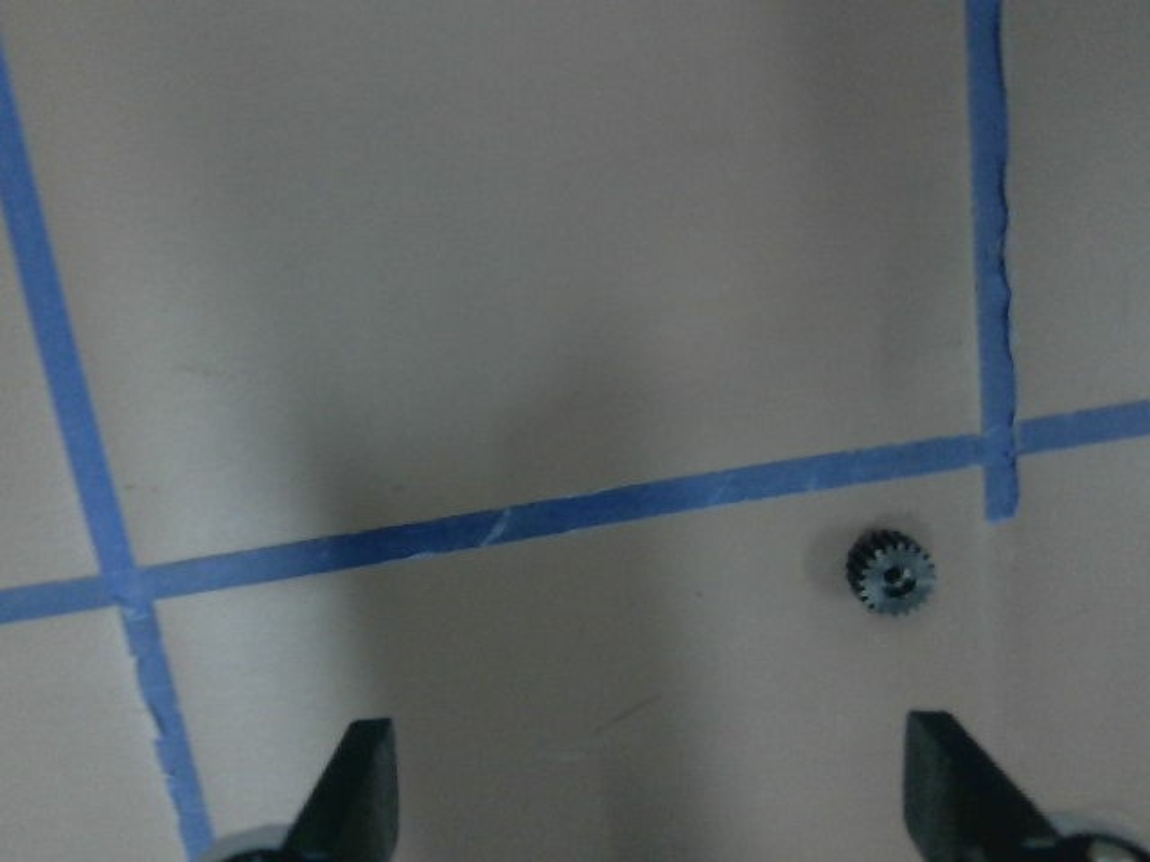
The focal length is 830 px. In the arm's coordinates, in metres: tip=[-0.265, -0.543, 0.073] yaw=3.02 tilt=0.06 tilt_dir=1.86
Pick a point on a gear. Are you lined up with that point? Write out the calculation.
Gear: pixel (890, 577)
Going straight down, the gripper lands at: (619, 593)
Error right in the image ≈ 0.075 m
Error up in the image ≈ 0.004 m
Image right, in the arm's axes = (cos(yaw), sin(yaw)) = (cos(3.02), sin(3.02)) = (-0.993, 0.121)
Image up, in the arm's axes = (-sin(yaw), cos(yaw)) = (-0.121, -0.993)
Move = error right × image right + error up × image up = 0.075 × (-0.993, 0.121) + 0.004 × (-0.121, -0.993) = (-0.075, 0.005) m
Goal = tip + move = (-0.265, -0.543) + (-0.075, 0.005) = (-0.340, -0.538) m
Distance to move = √((-0.075)² + 0.005²) = 0.075 m
Lined up (within 0.02 m)? 0.075 ≥ 0.02, so no
